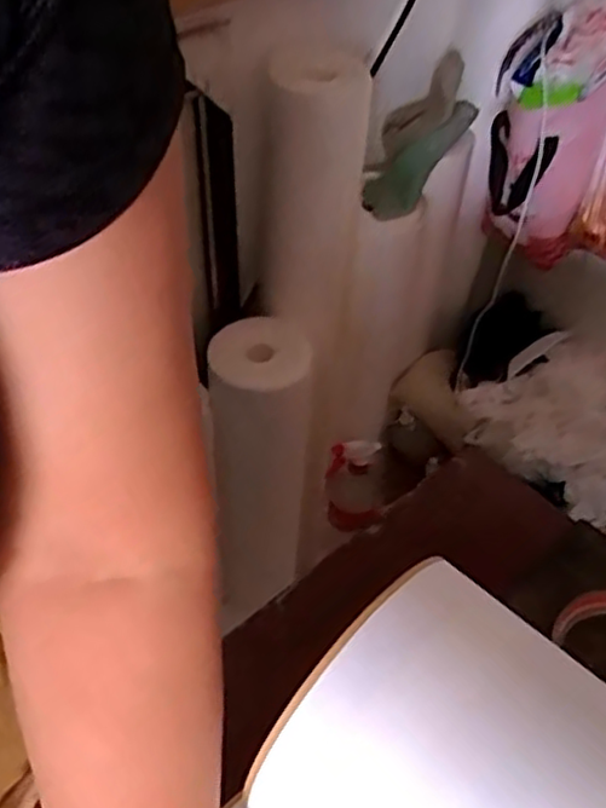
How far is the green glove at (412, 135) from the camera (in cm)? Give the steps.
Edges: (463, 59), (363, 208)
Actual span ≈ 24.1 cm
Span in pixels = √((463 − 363)² + (208 − 59)²) = 179 px
Focal length ≈ 810 px
Depth = focal length × actual span ÷ span in pixels = 810 × 24.1 ÷ 179 = 109.1 cm
